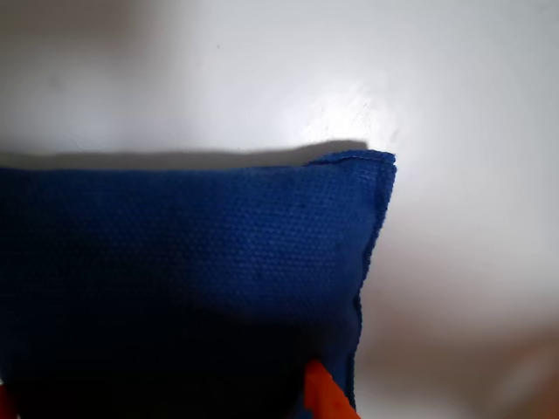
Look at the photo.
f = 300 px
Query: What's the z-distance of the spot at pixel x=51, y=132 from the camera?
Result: 2.9 inches
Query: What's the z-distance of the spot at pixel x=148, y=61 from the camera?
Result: 2.8 inches
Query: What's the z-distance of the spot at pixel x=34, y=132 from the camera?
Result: 2.9 inches
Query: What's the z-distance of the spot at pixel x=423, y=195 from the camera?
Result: 3.6 inches
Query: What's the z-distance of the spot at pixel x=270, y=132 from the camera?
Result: 3.1 inches
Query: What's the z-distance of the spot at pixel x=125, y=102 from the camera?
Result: 2.9 inches
